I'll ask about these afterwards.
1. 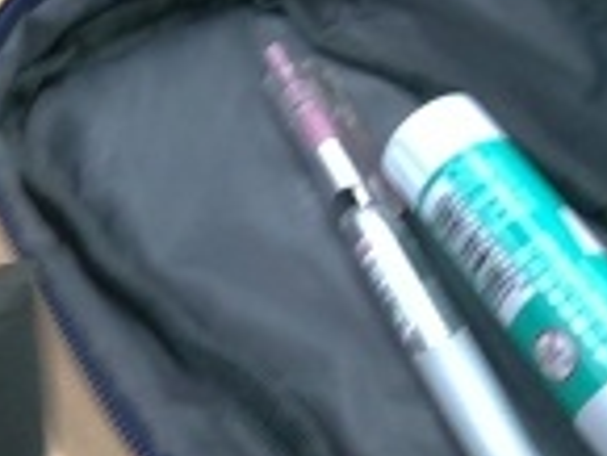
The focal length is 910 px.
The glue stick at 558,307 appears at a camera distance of 17.1 cm.
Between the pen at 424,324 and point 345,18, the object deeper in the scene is point 345,18.
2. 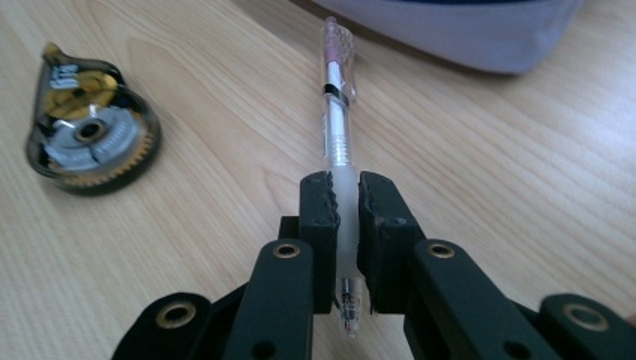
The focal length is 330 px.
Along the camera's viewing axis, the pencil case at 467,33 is 14.3 cm out.
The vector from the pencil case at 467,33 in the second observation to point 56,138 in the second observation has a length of 17.8 cm.
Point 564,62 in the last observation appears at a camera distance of 17.2 cm.
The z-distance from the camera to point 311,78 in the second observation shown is 16.8 cm.
